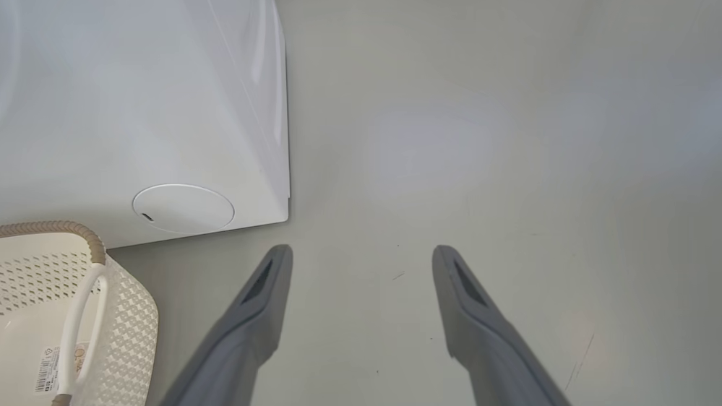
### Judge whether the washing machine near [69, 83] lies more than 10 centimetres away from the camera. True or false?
True.

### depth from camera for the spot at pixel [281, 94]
52.6 centimetres.

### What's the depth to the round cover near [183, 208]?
41.0 centimetres.

